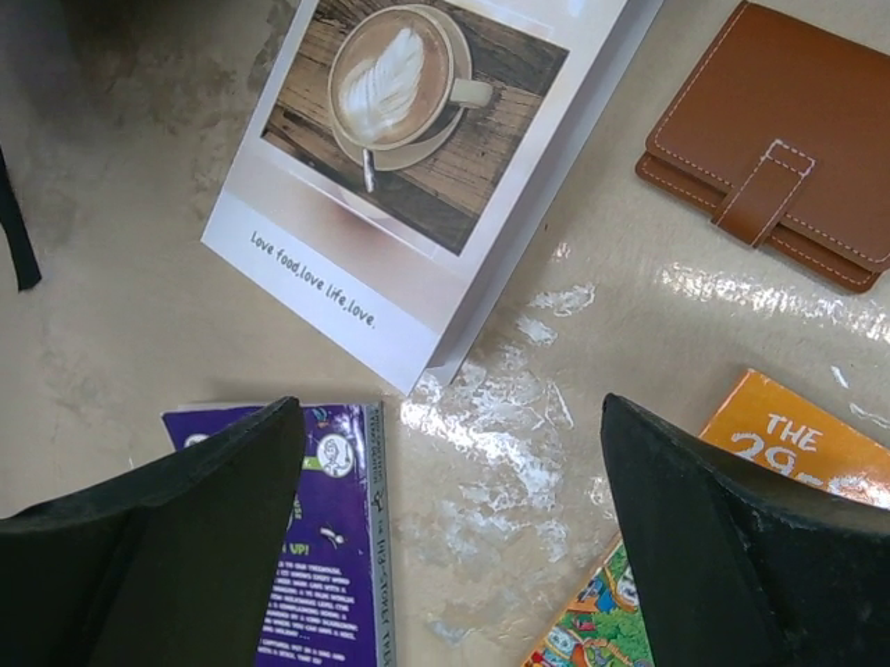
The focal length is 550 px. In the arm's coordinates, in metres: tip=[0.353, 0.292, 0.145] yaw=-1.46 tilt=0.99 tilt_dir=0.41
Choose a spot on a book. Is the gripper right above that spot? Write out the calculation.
Book: pixel (328, 614)
Going straight down, the gripper lands at: (564, 391)
Error right in the image ≈ -0.130 m
Error up in the image ≈ -0.125 m
Image right, in the arm's axes = (cos(yaw), sin(yaw)) = (cos(-1.46), sin(-1.46)) = (0.111, -0.994)
Image up, in the arm's axes = (-sin(yaw), cos(yaw)) = (0.994, 0.111)
Move = error right * image right + error up * image up = -0.130 * (0.111, -0.994) + (-0.125) * (0.994, 0.111) = (-0.139, 0.115) m
Target = tip + move = (0.353, 0.292) + (-0.139, 0.115) = (0.214, 0.407) m
Length of the move = sqrt((-0.139)^2 + 0.115^2) = 0.180 m
Lined up (within 0.02 m)? 0.180 >= 0.02, so no
